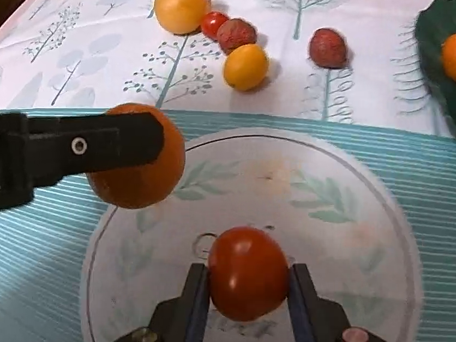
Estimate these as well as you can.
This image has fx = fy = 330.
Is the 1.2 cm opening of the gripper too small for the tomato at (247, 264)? Yes
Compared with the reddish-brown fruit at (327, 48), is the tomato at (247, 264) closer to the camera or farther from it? Closer
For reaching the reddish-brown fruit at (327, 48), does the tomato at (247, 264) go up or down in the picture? Up
